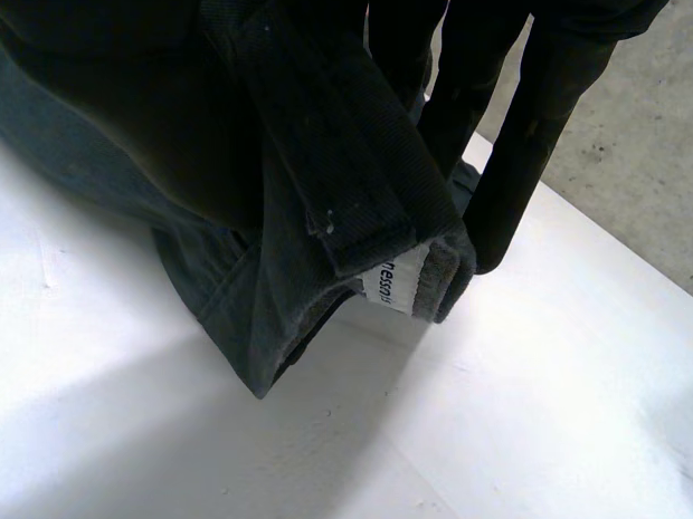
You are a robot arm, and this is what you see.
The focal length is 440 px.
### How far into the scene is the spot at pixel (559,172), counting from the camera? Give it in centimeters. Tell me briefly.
The spot at pixel (559,172) appears at a camera distance of 63.5 centimeters.

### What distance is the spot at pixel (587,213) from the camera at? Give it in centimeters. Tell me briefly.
The spot at pixel (587,213) sits 62.7 centimeters from the camera.

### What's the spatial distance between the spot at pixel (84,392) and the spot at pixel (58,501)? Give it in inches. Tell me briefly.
Between the spot at pixel (84,392) and the spot at pixel (58,501), the distance is 1.4 inches.

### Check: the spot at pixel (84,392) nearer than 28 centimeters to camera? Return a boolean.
true

